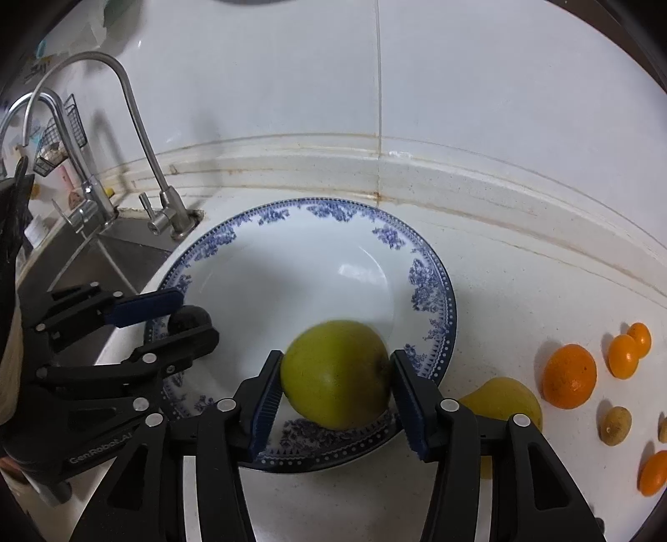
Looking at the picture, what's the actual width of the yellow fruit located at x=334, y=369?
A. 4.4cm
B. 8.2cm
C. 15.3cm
A
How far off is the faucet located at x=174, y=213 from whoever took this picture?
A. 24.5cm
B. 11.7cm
A
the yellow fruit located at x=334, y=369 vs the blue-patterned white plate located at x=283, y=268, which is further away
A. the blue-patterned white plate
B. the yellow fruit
A
